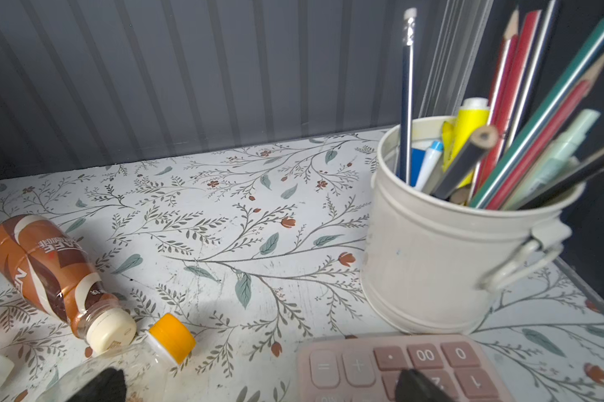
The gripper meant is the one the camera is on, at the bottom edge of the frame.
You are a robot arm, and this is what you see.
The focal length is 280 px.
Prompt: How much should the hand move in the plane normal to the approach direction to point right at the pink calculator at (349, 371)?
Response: 2.2 inches right, 2.7 inches down

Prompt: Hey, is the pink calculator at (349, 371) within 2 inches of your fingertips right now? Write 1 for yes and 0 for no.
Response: 0

